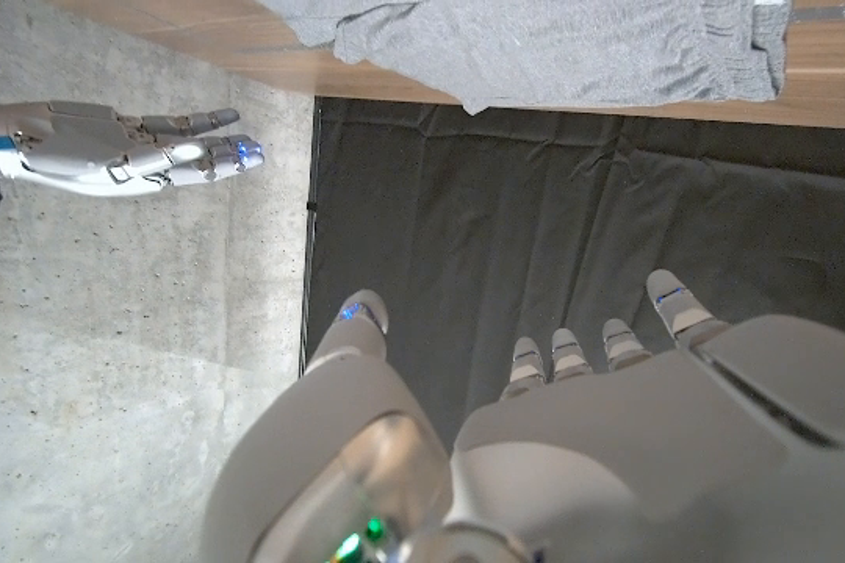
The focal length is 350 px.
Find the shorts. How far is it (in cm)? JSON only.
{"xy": [562, 49], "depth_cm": 34.9}
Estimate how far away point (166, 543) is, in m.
1.103
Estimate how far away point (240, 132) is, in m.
0.918
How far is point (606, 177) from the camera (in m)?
0.568
